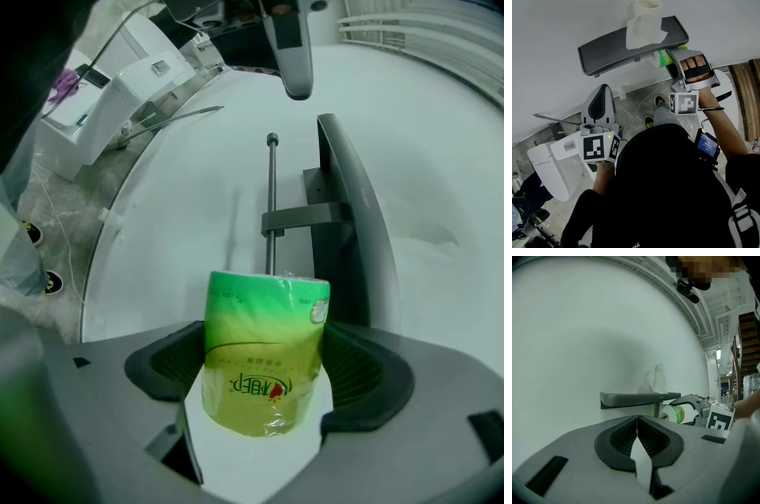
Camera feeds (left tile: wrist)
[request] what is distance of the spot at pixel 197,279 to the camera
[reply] Depth: 24.6 centimeters.
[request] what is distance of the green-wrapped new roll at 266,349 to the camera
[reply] Depth: 6.5 centimeters.
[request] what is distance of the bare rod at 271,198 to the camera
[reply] Depth: 14.1 centimeters.
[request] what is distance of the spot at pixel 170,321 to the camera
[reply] Depth: 24.3 centimeters.
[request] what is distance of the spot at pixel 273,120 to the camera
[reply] Depth: 33.4 centimeters.
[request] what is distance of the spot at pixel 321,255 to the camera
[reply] Depth: 17.4 centimeters.
